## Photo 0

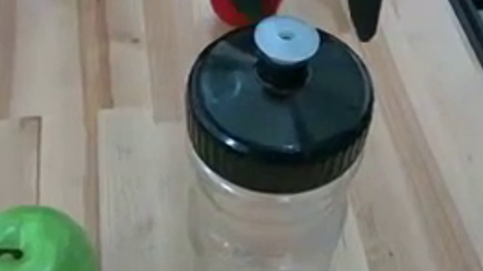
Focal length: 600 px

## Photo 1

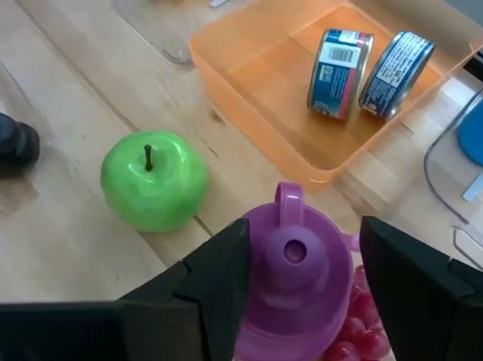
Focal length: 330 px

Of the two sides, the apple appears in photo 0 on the left.
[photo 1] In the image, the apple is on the left.
